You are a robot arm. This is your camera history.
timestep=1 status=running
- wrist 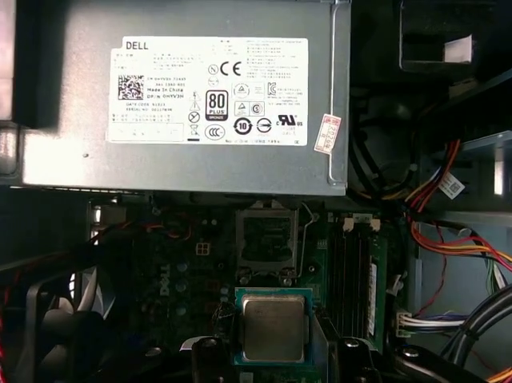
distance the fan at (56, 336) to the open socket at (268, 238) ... 157 millimeters
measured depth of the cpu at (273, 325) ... 149 millimeters
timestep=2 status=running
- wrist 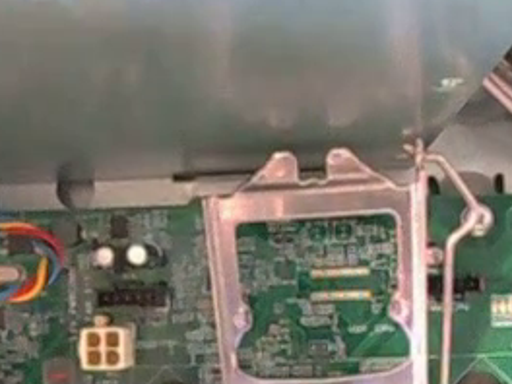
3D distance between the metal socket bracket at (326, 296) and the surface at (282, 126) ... 55 millimeters
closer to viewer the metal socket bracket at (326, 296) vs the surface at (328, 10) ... the surface at (328, 10)
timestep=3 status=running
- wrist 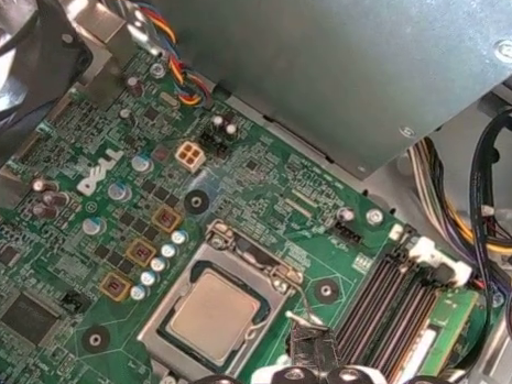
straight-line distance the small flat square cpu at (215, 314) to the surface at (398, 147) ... 110 millimeters
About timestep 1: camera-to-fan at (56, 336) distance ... 152 millimeters
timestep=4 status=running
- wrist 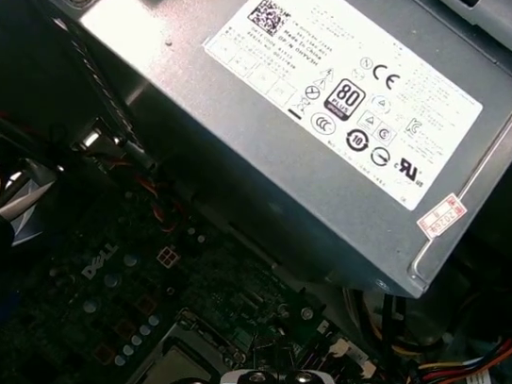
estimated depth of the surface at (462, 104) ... 118 millimeters
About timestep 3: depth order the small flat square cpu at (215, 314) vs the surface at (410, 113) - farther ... the small flat square cpu at (215, 314)
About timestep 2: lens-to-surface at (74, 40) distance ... 104 millimeters
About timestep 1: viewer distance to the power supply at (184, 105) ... 124 millimeters
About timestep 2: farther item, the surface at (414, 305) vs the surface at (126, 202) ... the surface at (126, 202)
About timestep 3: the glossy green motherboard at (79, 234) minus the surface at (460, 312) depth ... 33 millimeters
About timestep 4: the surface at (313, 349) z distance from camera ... 232 millimeters
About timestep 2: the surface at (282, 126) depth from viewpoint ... 155 millimeters
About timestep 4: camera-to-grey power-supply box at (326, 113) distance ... 113 millimeters
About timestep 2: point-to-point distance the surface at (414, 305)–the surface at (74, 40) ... 101 millimeters
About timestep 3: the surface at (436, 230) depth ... 224 millimeters
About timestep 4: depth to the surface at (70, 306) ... 227 millimeters
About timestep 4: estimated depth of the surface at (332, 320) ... 249 millimeters
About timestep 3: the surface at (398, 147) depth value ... 171 millimeters
